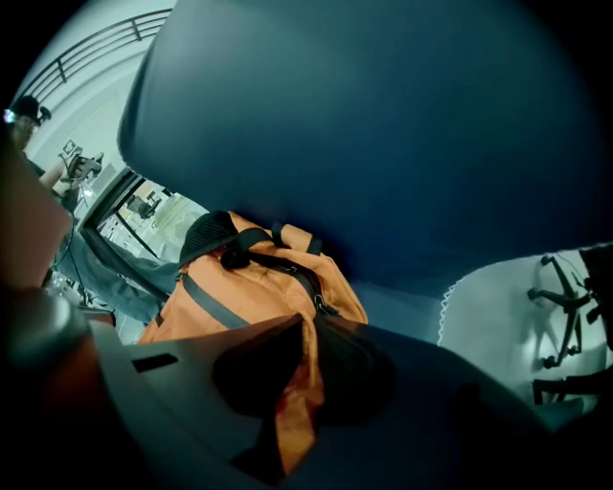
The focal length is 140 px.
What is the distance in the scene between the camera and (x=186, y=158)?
0.114m

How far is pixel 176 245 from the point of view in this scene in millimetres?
662

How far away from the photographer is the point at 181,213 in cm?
64.7

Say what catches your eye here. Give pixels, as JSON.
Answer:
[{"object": "chair", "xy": [382, 124]}, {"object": "bag", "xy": [249, 287]}]
